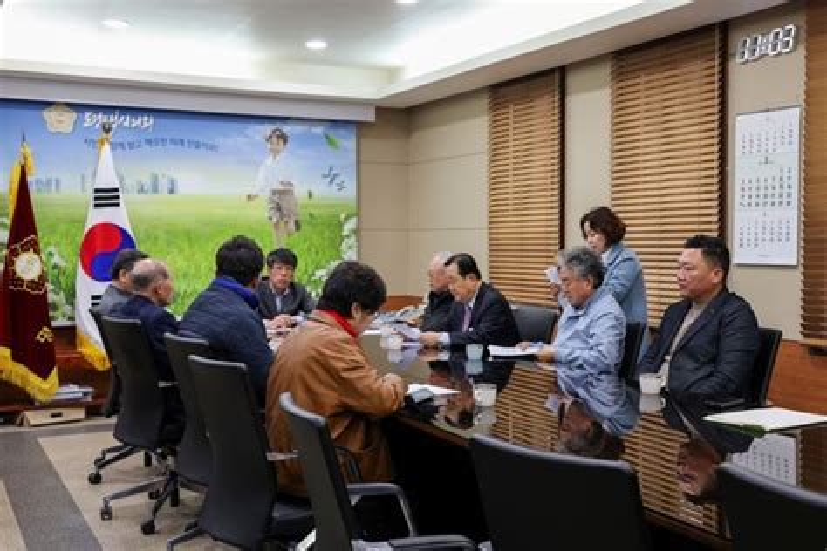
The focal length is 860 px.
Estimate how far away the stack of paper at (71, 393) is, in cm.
664.1
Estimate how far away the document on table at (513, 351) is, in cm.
416.8
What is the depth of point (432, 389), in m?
3.129
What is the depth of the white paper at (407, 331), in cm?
500.0
